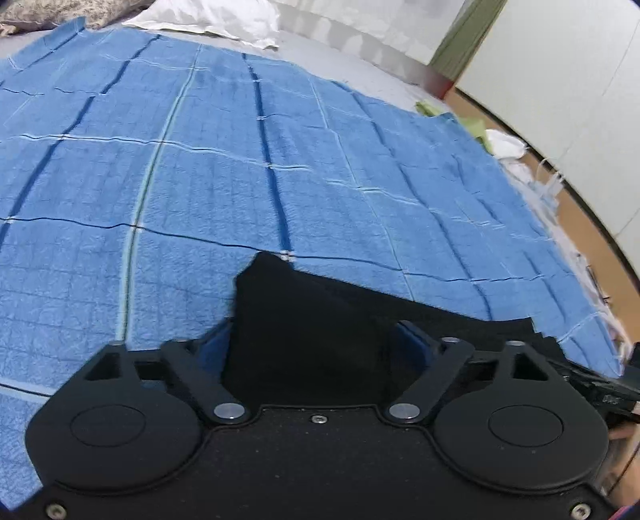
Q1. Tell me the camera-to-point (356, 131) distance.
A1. approx. 42.1 cm

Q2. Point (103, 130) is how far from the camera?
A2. approx. 21.1 cm

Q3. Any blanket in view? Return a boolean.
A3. true

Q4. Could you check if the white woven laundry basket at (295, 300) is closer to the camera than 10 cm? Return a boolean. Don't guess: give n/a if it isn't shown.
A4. n/a

